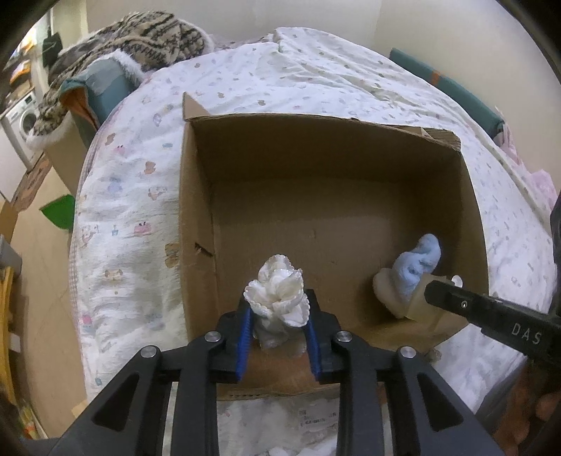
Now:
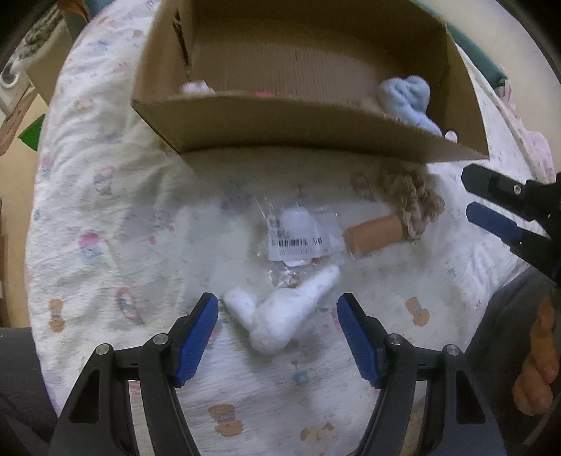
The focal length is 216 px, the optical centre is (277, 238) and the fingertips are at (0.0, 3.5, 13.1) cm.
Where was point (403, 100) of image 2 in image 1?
[415, 278]
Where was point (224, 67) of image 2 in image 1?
[248, 258]
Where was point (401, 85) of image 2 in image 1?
[413, 262]
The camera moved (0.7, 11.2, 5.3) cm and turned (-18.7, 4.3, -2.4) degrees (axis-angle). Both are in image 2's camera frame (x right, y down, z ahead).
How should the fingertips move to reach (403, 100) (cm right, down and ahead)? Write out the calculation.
Same point in image 1: (415, 278)
Lens distortion: too large to triangulate
Depth by eye ~ 14.3 cm
Right of the camera ~ 11.6 cm
Down from the camera ~ -12.7 cm
Offset = (right, down, depth) - fingertips = (11.6, -12.7, 14.3) - (0.0, 3.5, 13.1) = (11.6, -16.2, 1.2) cm
Would closing now pinch that exact spot? no
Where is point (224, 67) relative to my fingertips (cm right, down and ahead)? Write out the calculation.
Same point in image 1: (248, 258)
Lens distortion: too large to triangulate
Depth by eye ~ 15.2 cm
Right of the camera ~ -5.0 cm
Down from the camera ~ -16.1 cm
Offset = (right, down, depth) - fingertips = (-5.0, -16.1, 15.2) - (0.0, 3.5, 13.1) = (-5.0, -19.6, 2.1) cm
Would closing now pinch that exact spot? no
